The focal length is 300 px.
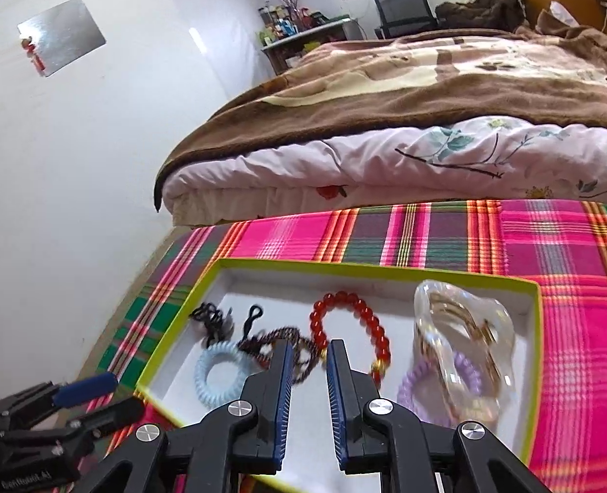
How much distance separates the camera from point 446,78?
0.644 m

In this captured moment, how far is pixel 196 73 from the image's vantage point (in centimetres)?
160.5

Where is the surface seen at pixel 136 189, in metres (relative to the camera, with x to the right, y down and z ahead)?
(-0.839, -0.304, 1.332)

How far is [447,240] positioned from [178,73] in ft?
6.072

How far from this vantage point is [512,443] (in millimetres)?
109

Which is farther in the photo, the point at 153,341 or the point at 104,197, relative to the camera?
the point at 104,197

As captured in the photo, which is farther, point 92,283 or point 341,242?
point 92,283

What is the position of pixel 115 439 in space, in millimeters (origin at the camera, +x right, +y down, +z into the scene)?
(-191, 187, 210)

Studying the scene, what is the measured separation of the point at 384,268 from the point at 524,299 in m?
0.101

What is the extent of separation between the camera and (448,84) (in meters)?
0.621

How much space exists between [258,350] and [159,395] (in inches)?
4.46

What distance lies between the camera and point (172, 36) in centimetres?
139.8

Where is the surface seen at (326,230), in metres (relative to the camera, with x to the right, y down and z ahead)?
(0.023, -0.017, 0.312)

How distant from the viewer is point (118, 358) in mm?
297

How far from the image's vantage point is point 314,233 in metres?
0.315

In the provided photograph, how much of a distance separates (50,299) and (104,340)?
0.342 meters

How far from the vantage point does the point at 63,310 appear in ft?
3.228

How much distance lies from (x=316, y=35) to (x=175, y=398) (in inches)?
103.50

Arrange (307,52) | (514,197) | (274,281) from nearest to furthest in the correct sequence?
(274,281) < (514,197) < (307,52)

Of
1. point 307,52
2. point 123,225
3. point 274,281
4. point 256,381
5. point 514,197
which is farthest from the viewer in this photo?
point 307,52

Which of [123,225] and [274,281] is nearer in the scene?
[274,281]

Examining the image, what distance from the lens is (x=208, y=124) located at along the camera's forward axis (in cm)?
81.6

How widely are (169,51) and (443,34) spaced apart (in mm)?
1577
